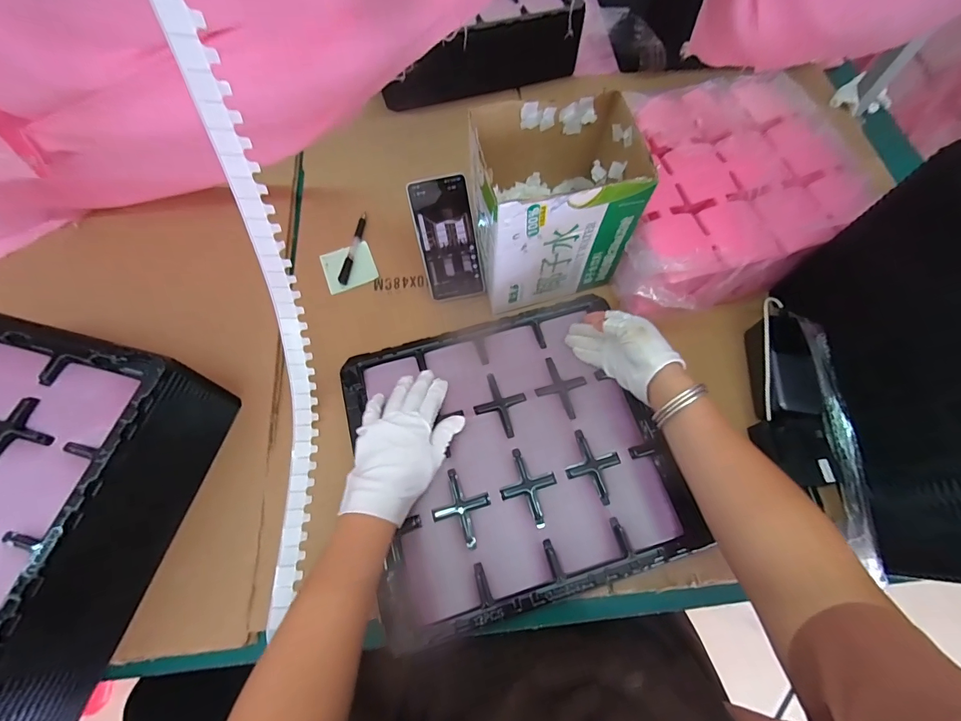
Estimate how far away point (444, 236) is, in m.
0.557
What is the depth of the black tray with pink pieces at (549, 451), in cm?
49.9
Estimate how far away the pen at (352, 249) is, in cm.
64.1
